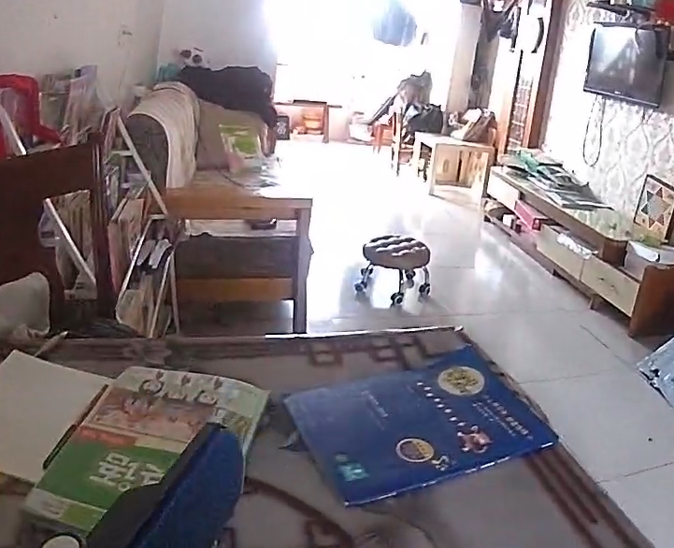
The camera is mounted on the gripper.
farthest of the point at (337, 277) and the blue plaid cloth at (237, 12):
no blue plaid cloth in this image
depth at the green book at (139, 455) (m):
0.52
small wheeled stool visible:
1
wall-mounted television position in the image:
(625, 77)
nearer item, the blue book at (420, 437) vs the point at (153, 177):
blue book at (420, 437)
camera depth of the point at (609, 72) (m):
3.01
